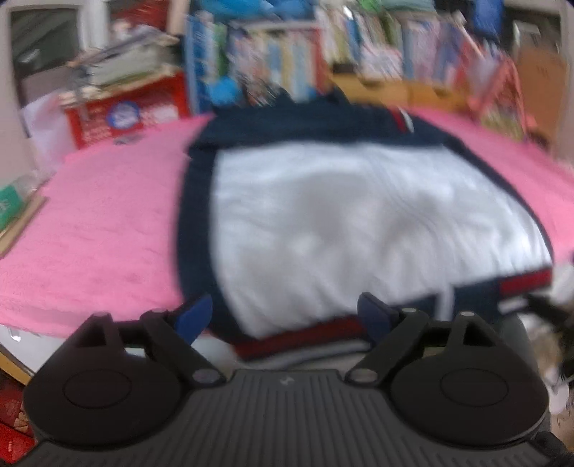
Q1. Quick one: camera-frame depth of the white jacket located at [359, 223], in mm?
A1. Its depth is about 236 millimeters.

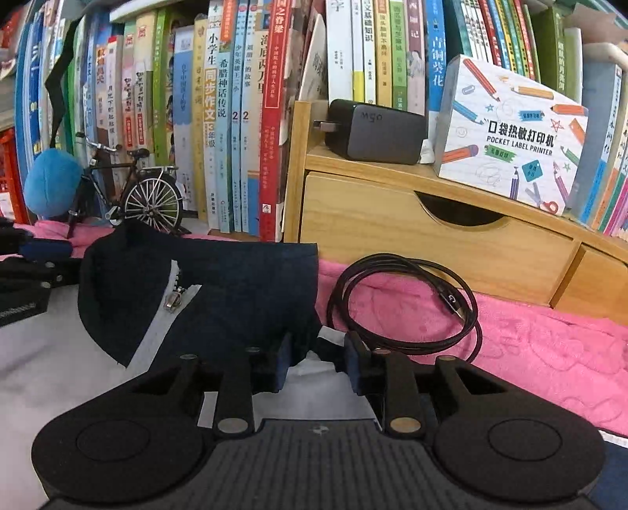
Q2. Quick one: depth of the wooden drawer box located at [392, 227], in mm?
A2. Its depth is about 198 millimeters.

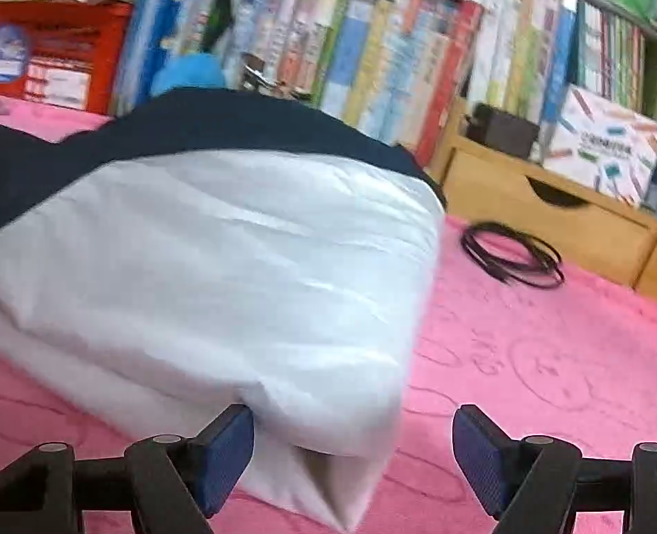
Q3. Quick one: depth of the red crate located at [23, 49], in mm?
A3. Its depth is about 516 millimeters.

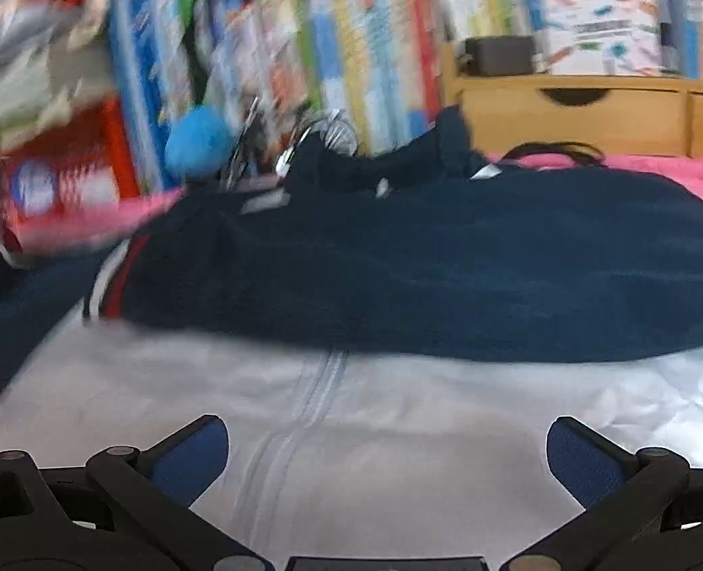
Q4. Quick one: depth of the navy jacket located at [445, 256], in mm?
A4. Its depth is about 266 millimeters.

